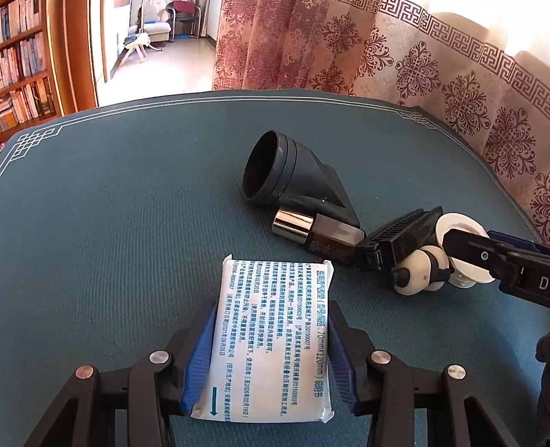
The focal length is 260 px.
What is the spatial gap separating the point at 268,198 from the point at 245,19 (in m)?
0.60

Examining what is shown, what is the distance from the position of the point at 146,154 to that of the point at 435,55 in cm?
57.4

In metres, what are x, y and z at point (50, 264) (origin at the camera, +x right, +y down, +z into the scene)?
(-0.147, 0.024, 0.123)

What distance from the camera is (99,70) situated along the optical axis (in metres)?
1.09

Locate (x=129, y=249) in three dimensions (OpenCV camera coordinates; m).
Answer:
(-0.091, 0.015, 0.145)

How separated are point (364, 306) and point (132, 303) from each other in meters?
0.13

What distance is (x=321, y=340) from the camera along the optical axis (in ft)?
0.33

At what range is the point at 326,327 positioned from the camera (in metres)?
0.10

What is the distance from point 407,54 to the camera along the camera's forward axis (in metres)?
0.40

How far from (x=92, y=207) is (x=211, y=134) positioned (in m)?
0.14

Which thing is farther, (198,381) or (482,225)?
(482,225)

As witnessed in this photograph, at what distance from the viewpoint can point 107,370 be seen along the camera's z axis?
9.4 cm

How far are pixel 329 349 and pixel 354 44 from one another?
2.398 feet

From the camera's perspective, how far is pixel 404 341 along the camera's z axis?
129 millimetres

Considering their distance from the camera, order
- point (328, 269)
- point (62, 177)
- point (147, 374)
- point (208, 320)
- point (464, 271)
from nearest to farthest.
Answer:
point (147, 374) < point (208, 320) < point (328, 269) < point (464, 271) < point (62, 177)

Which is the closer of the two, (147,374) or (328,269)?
(147,374)

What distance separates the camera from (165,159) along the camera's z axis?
213 mm

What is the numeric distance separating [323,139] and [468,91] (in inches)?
13.64

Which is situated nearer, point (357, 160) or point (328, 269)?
point (328, 269)

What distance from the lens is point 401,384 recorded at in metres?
0.06

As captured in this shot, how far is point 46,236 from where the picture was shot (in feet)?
0.45

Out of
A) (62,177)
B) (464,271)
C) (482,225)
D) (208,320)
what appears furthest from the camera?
(482,225)

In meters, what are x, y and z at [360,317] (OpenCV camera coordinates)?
(0.049, 0.053, 0.137)
